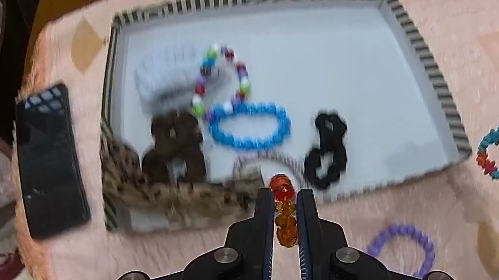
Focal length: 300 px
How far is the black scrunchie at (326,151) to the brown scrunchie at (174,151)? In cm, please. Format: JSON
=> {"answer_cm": 12.9}
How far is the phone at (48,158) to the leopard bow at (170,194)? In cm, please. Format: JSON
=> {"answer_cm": 14.5}
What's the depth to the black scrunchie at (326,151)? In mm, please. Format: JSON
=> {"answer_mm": 260}
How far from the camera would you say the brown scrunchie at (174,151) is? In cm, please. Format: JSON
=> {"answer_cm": 23.2}
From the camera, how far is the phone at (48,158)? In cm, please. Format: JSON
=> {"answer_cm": 22.7}
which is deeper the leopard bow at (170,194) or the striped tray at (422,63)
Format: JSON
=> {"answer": "striped tray"}
